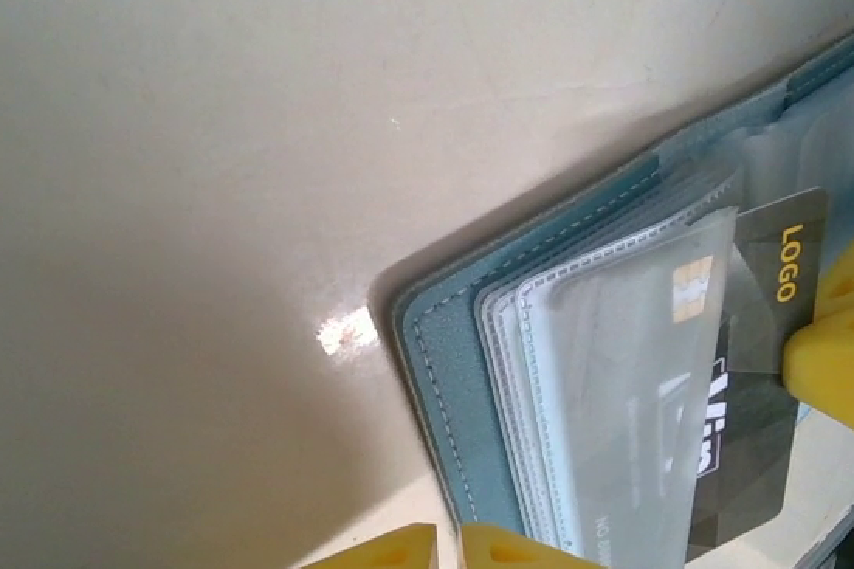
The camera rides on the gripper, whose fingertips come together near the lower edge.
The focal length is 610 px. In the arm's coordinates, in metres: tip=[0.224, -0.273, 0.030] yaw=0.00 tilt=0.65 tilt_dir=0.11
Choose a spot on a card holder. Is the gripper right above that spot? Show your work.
Card holder: pixel (434, 374)
Spot straight below the gripper: (398, 508)
Gap right in the image ≈ 0.005 m
Gap up in the image ≈ 0.025 m
Image right, in the arm's axes = (cos(yaw), sin(yaw)) = (cos(0.00), sin(0.00)) = (1.000, 0.000)
Image up, in the arm's axes = (-sin(yaw), cos(yaw)) = (0.000, 1.000)
Move = gap right × image right + gap up × image up = 0.005 × (1.000, 0.000) + 0.025 × (0.000, 1.000) = (0.005, 0.025) m
New position = tip + move = (0.224, -0.273) + (0.005, 0.025) = (0.229, -0.248) m
Length of the move = √(0.005² + 0.025²) = 0.025 m
Lined up (within 0.02 m)? 0.025 ≥ 0.02, so no
